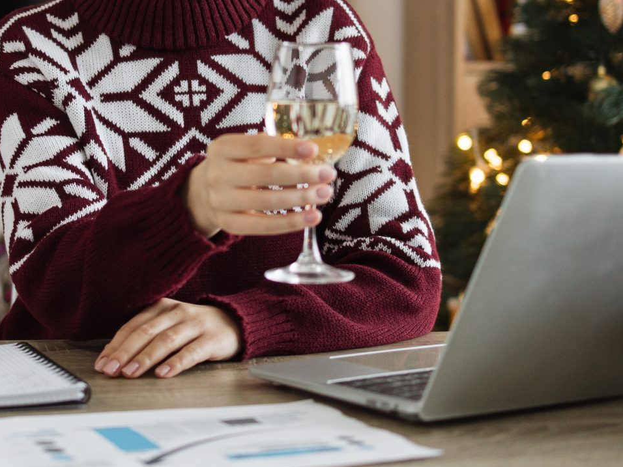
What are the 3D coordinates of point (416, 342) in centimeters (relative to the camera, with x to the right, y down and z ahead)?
(10, 10, 125)

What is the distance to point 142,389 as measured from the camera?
100 centimetres

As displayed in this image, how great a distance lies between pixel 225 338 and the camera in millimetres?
1107

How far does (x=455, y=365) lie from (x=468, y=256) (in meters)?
1.59

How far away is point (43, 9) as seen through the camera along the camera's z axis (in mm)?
1433

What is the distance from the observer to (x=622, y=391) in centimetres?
101

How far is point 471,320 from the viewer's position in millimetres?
835

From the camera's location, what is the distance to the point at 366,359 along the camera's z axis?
1107mm

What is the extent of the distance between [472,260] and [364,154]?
3.66 ft

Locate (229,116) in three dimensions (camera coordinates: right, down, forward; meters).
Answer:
(-0.09, -0.13, 1.42)

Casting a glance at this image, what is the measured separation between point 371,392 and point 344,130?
0.62 ft

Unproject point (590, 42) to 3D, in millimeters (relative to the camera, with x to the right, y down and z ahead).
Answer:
(505, -349, 2357)

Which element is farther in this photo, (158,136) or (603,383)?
(158,136)

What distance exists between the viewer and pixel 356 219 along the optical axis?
1369 millimetres

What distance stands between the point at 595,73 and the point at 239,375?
4.90ft

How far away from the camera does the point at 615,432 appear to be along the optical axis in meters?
0.91

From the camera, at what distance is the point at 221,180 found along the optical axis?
964mm

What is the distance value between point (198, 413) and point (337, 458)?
0.14m

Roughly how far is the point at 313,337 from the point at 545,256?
1.24 feet
